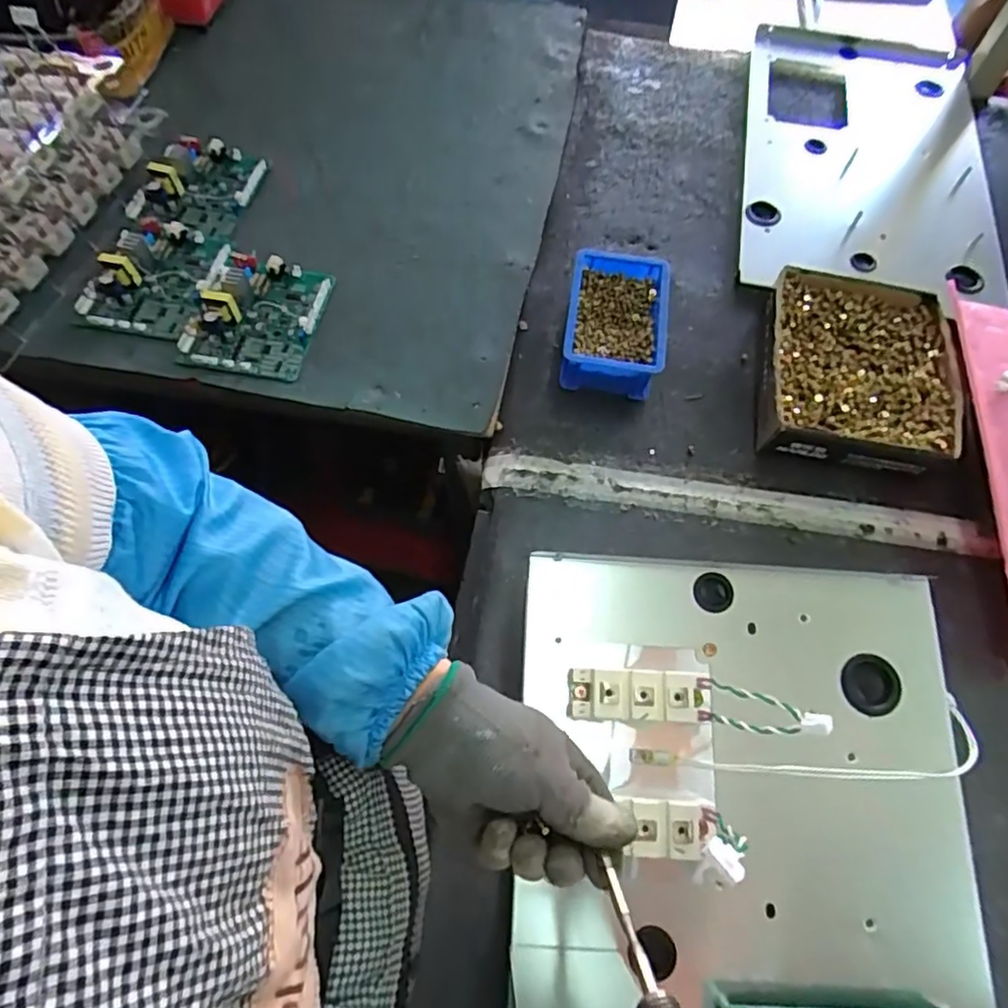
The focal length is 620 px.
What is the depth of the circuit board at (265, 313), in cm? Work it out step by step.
Edge pixels: (277, 256), (236, 374)
True span ≈ 13.2 cm
Apparent span = √((277 − 236)² + (374 − 256)²) = 125 px
Depth = focal length × true span / apparent span = 620 × 13.2 / 125 = 65.5 cm
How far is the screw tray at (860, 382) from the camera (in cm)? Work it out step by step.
Edge pixels: (760, 386), (962, 386)
True span ≈ 20.6 cm
Apparent span = 962 − 760 = 202 px
Depth = focal length × true span / apparent span = 620 × 20.6 / 202 = 63.2 cm
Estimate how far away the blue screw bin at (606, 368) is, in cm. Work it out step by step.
Edge pixels: (628, 254), (608, 393)
True span ≈ 14.6 cm
Apparent span = √((628 − 608)² + (393 − 254)²) = 140 px
Depth = focal length × true span / apparent span = 620 × 14.6 / 140 = 64.7 cm
